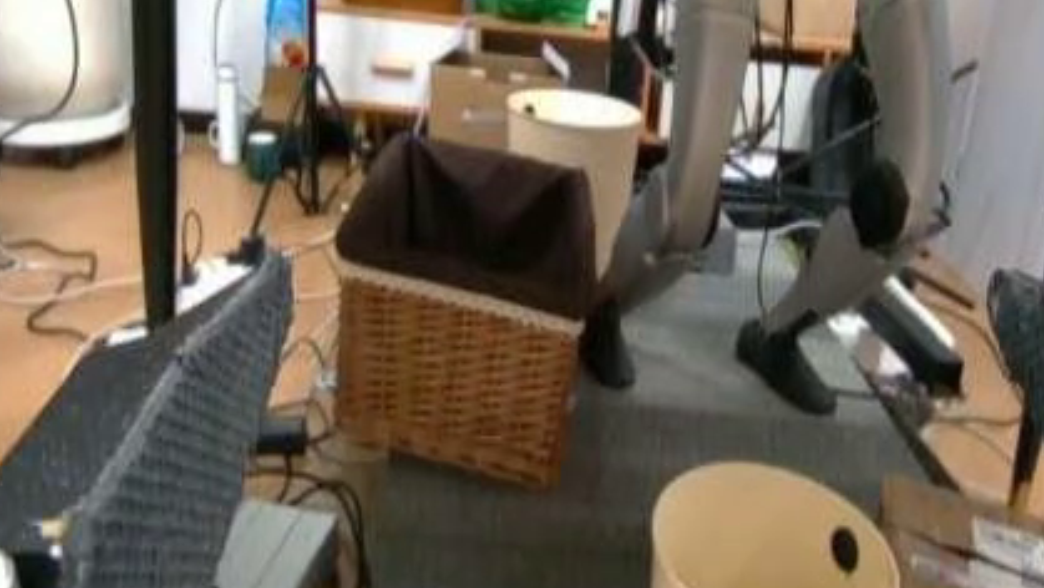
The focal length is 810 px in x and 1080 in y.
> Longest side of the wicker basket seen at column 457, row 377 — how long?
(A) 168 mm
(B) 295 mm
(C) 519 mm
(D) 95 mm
B
